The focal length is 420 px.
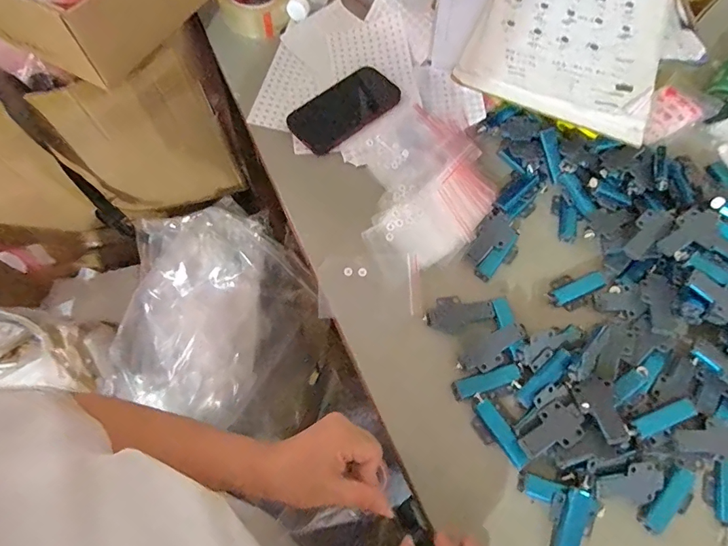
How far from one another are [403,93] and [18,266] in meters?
0.86

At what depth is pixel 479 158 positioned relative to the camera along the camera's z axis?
1.944 ft

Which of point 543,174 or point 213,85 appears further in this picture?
point 213,85

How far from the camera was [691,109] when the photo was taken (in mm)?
633

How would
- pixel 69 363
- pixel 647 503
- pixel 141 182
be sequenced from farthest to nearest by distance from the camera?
pixel 141 182 > pixel 69 363 > pixel 647 503

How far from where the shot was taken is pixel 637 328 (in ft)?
1.64

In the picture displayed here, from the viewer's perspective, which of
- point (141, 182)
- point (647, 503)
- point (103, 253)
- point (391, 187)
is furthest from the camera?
point (103, 253)

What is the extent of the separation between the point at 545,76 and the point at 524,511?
0.49 m

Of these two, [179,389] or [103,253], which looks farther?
[103,253]

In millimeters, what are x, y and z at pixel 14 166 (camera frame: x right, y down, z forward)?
(-563, -171, 675)

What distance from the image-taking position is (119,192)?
2.557 feet

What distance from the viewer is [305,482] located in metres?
0.36

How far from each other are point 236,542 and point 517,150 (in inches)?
21.93

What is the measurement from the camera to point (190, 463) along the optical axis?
35.1 centimetres

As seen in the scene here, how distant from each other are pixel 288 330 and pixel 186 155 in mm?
383

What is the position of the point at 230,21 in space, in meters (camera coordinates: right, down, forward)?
(-0.209, -0.393, 0.655)

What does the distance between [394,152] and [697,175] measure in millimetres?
413

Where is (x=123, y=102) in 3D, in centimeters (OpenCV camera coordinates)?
(-35.2, -24.9, 61.3)

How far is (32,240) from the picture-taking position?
2.806ft

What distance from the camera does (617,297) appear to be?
20.45 inches

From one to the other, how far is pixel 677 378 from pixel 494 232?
0.866ft

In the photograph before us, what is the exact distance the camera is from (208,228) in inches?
34.06

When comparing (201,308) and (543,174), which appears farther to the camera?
(201,308)
